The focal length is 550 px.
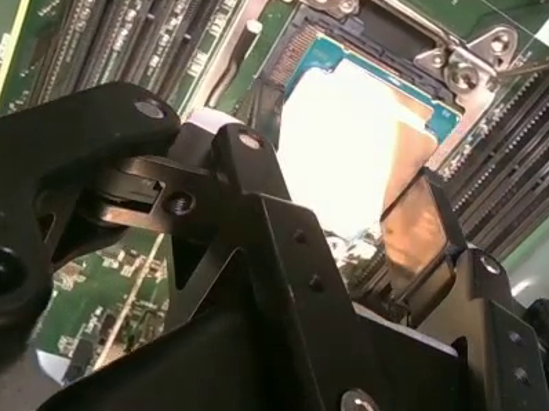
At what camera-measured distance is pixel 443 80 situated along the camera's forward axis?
0.486 ft

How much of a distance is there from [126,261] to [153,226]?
99 mm

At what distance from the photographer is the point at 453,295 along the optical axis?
0.11 metres

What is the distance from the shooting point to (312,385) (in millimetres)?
65

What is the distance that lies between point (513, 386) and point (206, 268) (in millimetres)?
54

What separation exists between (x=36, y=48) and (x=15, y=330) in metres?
0.09

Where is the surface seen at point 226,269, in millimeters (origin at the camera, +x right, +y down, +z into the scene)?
(-8, 11, 93)

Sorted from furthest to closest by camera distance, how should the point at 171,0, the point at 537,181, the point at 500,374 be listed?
1. the point at 537,181
2. the point at 171,0
3. the point at 500,374

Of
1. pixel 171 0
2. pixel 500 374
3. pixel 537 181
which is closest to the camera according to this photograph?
pixel 500 374

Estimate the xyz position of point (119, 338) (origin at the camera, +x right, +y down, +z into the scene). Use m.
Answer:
(-0.059, 0.051, 0.220)

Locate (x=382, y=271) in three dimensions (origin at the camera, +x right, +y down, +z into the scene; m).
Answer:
(0.039, 0.023, 0.193)

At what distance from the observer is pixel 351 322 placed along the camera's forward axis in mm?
76

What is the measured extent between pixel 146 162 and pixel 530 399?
0.07m

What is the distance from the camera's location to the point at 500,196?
0.568 ft

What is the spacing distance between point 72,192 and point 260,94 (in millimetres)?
62

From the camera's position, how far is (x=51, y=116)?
0.09 m

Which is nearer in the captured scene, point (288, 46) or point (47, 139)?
point (47, 139)

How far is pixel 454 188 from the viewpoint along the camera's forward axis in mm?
172

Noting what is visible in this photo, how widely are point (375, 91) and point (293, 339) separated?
8.2 centimetres

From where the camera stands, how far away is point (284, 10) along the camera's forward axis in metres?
0.14

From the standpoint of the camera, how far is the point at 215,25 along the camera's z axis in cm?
14.4

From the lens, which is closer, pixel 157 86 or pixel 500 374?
pixel 500 374

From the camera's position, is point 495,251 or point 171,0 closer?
point 171,0
